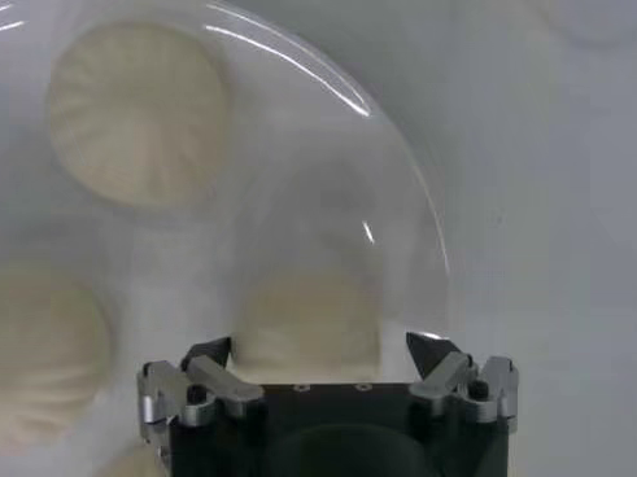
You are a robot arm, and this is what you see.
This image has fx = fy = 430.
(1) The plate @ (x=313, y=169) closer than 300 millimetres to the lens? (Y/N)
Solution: Y
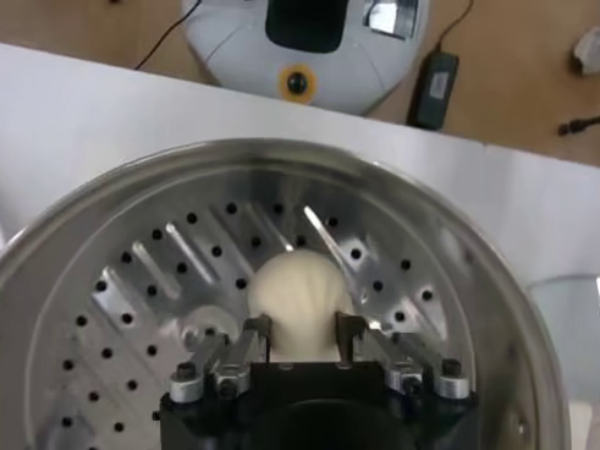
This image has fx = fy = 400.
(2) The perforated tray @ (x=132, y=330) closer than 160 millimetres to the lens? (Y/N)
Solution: N
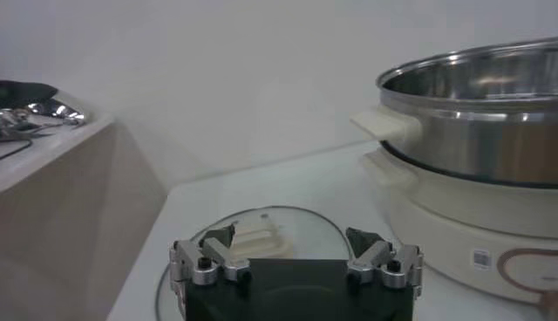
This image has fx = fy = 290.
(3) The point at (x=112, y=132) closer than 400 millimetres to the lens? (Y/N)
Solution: N
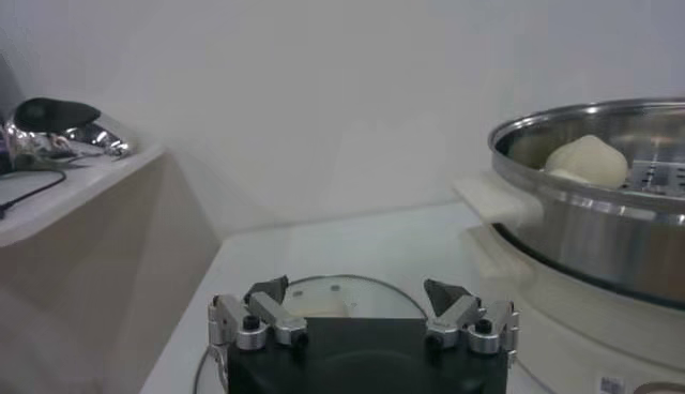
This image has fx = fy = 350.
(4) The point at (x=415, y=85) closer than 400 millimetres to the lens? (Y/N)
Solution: N
